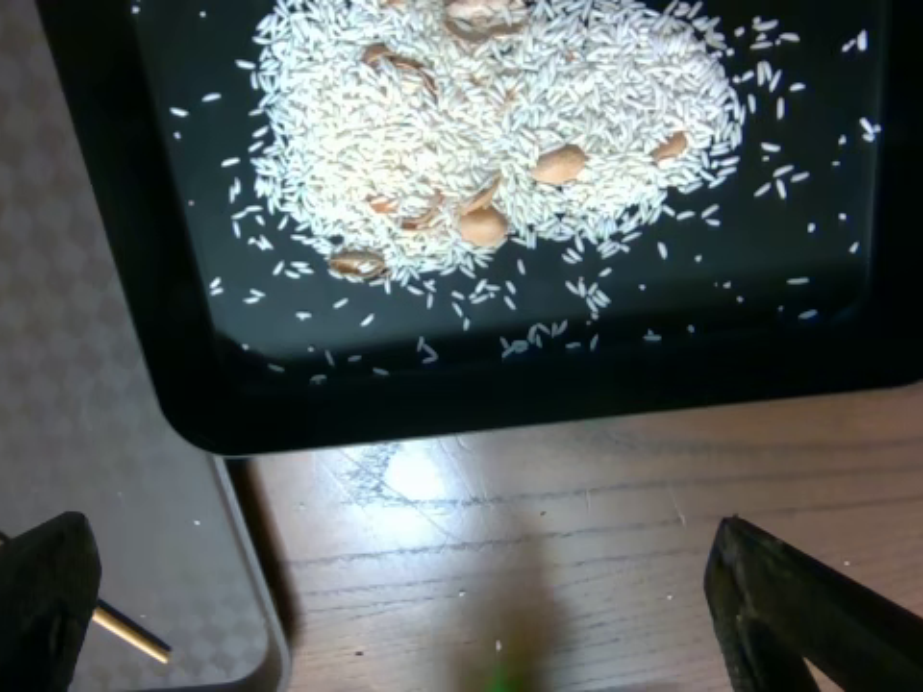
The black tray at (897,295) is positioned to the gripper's right.
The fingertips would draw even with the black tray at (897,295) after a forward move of 13.2 cm.
